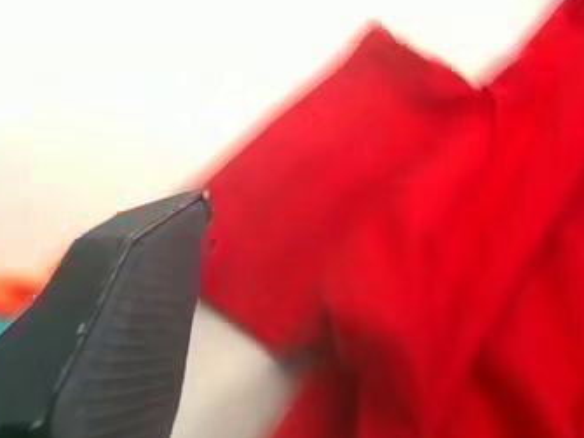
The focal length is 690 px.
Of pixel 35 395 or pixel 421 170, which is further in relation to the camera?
pixel 421 170

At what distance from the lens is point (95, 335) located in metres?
0.067

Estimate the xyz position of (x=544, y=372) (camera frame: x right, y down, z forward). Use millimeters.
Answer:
(68, 41, 182)

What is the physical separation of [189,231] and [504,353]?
120mm

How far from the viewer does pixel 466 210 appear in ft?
0.693

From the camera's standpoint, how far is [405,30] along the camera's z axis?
0.837 feet

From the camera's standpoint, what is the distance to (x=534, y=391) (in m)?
0.177

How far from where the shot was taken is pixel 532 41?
256 millimetres

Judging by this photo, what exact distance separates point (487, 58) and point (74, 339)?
0.220m

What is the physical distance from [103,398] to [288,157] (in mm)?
154

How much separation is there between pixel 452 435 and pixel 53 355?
0.440 ft

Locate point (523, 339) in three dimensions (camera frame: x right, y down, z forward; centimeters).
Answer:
(6.5, 3.3, 18.8)

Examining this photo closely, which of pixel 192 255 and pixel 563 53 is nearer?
pixel 192 255

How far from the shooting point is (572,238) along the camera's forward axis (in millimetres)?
210

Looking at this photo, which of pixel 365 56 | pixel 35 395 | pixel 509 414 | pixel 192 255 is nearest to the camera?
pixel 35 395

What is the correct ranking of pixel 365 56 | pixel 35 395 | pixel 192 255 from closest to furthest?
1. pixel 35 395
2. pixel 192 255
3. pixel 365 56

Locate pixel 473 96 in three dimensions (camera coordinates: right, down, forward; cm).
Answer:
(6.5, -4.3, 23.6)

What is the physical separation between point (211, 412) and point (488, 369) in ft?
0.238

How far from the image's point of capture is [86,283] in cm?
7.2

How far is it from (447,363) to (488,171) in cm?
7.2

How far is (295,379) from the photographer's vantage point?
0.596 ft

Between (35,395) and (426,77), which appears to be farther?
(426,77)

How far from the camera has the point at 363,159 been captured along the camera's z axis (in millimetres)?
218
